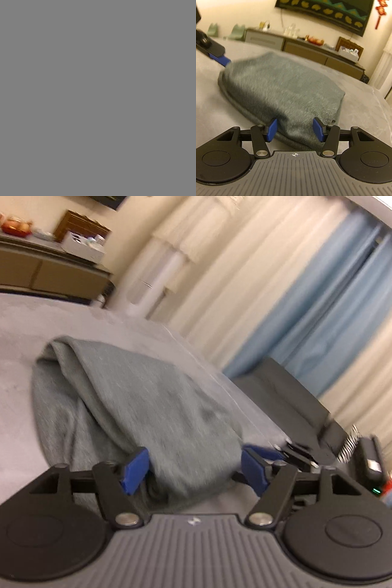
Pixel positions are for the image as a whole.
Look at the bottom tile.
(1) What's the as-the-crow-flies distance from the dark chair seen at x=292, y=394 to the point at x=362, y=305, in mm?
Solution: 934 mm
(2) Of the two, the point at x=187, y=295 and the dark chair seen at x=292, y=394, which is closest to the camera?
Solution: the dark chair seen at x=292, y=394
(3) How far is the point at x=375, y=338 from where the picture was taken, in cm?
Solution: 125.6 cm
